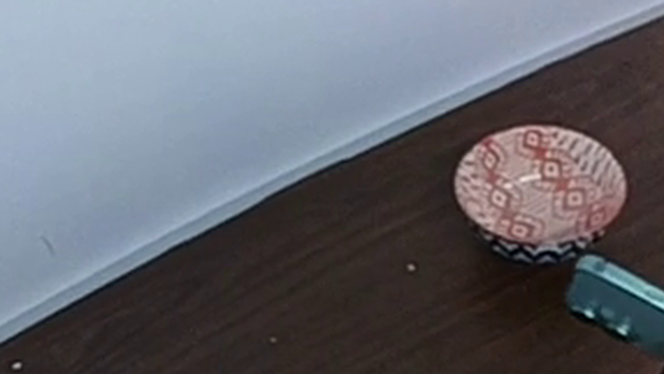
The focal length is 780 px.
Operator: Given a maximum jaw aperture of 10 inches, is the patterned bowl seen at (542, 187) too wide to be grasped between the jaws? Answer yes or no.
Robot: No
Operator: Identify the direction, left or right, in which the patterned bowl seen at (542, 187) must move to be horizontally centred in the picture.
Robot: left
